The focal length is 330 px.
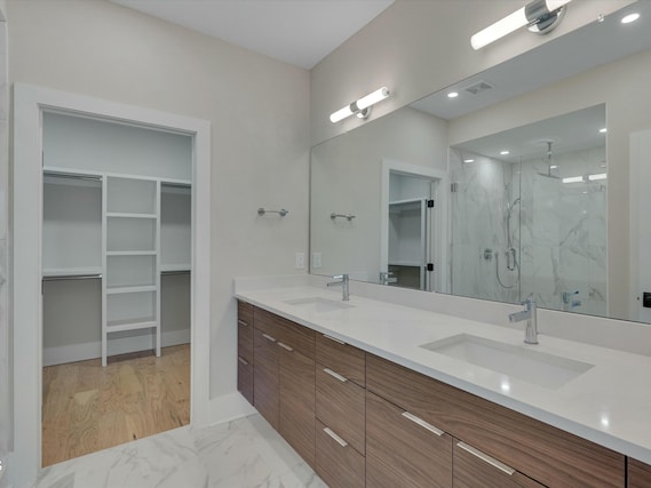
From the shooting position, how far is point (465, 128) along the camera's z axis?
162cm

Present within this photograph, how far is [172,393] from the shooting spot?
2.72 metres

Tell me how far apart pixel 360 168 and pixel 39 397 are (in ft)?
7.43

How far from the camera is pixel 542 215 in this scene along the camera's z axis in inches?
52.4

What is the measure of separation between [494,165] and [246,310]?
169cm

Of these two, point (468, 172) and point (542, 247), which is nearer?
point (542, 247)

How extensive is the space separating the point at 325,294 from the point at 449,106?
1376 mm

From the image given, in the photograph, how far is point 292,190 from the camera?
8.66ft

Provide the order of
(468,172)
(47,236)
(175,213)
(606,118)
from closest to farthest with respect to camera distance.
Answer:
(606,118) → (468,172) → (47,236) → (175,213)

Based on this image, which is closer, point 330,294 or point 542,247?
point 542,247

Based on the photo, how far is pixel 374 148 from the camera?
2.17 m

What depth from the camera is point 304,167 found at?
2712 millimetres

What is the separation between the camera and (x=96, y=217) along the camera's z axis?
347 cm

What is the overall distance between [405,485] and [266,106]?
2.42 meters

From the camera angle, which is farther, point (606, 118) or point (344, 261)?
point (344, 261)

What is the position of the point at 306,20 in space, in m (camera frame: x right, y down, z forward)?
(-0.12, -1.41, 2.11)

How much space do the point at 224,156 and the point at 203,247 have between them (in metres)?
0.65

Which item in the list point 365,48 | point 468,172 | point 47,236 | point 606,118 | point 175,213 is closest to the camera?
point 606,118

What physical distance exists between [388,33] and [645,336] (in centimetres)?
194

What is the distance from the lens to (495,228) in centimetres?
150

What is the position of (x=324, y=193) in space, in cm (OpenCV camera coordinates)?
(-1, -39, 260)

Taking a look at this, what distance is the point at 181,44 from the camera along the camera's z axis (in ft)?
7.14

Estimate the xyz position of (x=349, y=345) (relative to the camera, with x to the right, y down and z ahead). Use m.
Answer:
(0.10, 0.40, 1.32)
